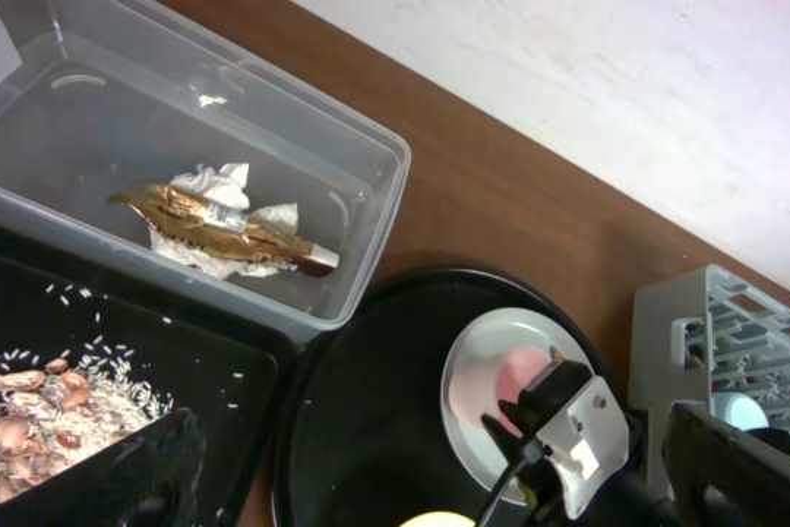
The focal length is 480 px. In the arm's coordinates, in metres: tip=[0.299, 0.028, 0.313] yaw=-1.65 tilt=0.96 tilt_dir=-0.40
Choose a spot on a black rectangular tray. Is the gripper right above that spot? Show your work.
Black rectangular tray: pixel (189, 382)
Going straight down, the gripper lands at: (260, 470)
Gap right in the picture ≈ -0.062 m
Gap up in the picture ≈ 0.061 m
Picture right, in the arm's axes = (cos(yaw), sin(yaw)) = (cos(-1.65), sin(-1.65)) = (-0.079, -0.997)
Picture up, in the arm's axes = (-sin(yaw), cos(yaw)) = (0.997, -0.079)
Move = gap right · picture right + gap up · picture up = -0.062 · (-0.079, -0.997) + 0.061 · (0.997, -0.079) = (0.066, 0.057) m
New position = tip + move = (0.299, 0.028) + (0.066, 0.057) = (0.365, 0.085) m
Distance to move = √(0.066² + 0.057²) = 0.087 m
Lined up (within 0.02 m)? 0.087 ≥ 0.02, so no
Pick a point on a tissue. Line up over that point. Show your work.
Tissue: pixel (221, 182)
Going straight down, the gripper lands at: (260, 470)
Gap right in the picture ≈ -0.069 m
Gap up in the picture ≈ 0.212 m
Picture right, in the arm's axes = (cos(yaw), sin(yaw)) = (cos(-1.65), sin(-1.65)) = (-0.079, -0.997)
Picture up, in the arm's axes = (-sin(yaw), cos(yaw)) = (0.997, -0.079)
Move = gap right · picture right + gap up · picture up = -0.069 · (-0.079, -0.997) + 0.212 · (0.997, -0.079) = (0.217, 0.052) m
New position = tip + move = (0.299, 0.028) + (0.217, 0.052) = (0.516, 0.080) m
Distance to move = √(0.217² + 0.052²) = 0.223 m
Lined up to begin with (within 0.02 m)? 0.223 ≥ 0.02, so no
